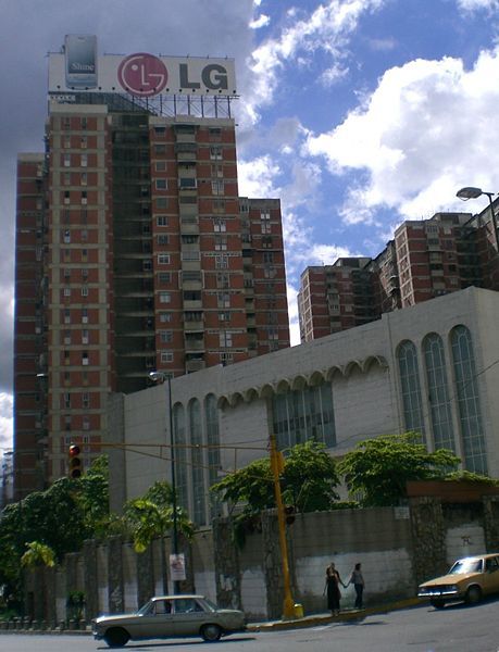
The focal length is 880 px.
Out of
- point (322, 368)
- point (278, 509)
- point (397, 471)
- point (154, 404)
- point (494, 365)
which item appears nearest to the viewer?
point (278, 509)

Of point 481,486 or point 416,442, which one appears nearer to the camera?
point 481,486

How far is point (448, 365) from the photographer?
157 feet

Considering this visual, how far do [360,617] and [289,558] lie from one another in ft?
18.7

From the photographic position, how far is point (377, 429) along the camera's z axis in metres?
51.1

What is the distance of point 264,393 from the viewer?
5881cm

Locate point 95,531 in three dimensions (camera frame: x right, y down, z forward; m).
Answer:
(-11.35, 15.15, 64.94)

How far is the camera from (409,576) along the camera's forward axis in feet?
104

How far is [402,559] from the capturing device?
105 feet

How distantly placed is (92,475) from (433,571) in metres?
52.8

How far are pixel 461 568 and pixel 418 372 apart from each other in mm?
23639

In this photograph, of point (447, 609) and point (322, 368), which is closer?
point (447, 609)

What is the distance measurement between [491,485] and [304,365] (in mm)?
22671

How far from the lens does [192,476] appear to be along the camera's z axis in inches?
2501

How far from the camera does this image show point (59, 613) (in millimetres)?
53312

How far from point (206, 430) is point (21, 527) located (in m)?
17.9

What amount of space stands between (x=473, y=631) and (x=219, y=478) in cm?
4213

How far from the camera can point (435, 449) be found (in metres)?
48.1

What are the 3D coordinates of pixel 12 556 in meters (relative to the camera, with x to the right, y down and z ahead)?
(-18.82, 18.34, 70.12)

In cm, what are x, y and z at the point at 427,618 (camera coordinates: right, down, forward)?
(477, 783, 2361)

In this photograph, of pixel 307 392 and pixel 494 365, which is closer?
pixel 494 365

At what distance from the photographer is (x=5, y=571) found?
236ft

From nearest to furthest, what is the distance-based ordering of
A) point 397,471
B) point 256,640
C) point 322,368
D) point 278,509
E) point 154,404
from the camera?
point 256,640 → point 278,509 → point 397,471 → point 322,368 → point 154,404
